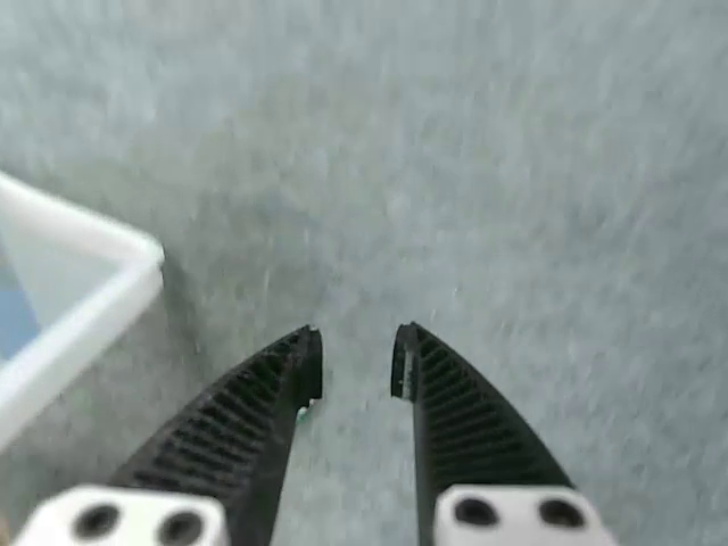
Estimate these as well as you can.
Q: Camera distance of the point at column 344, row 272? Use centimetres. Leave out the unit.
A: 28.0
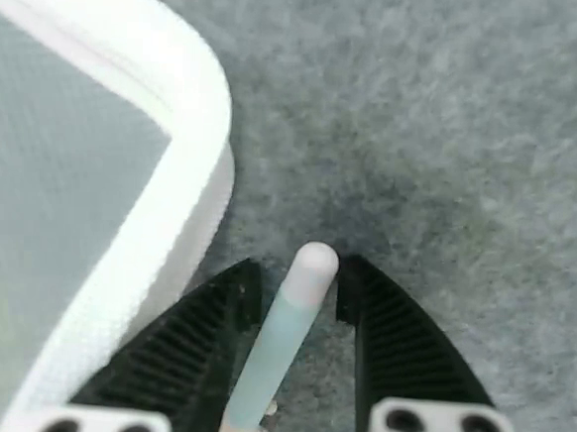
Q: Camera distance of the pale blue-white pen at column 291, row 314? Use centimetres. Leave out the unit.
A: 11.8
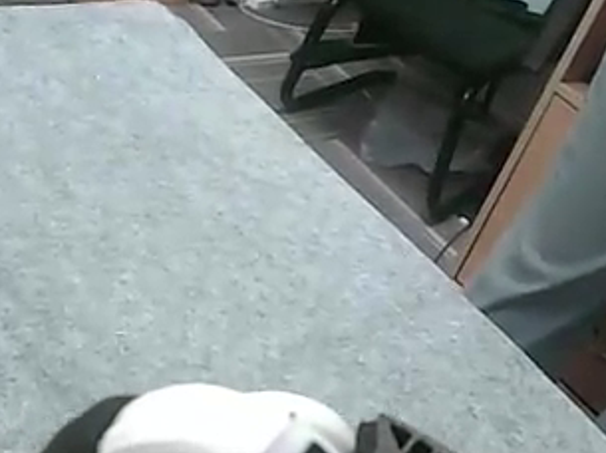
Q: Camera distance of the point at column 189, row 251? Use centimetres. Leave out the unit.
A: 57.9
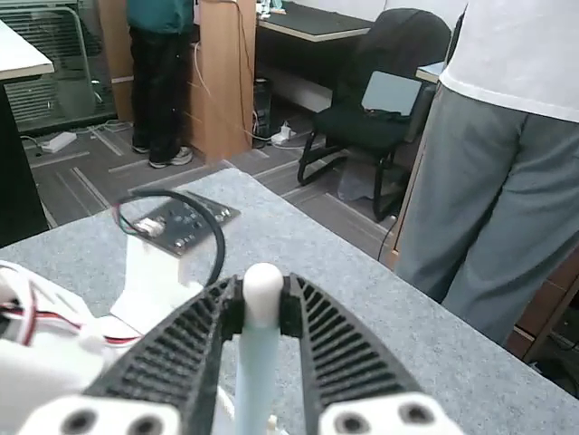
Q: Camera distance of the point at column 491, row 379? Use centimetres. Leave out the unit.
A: 47.6
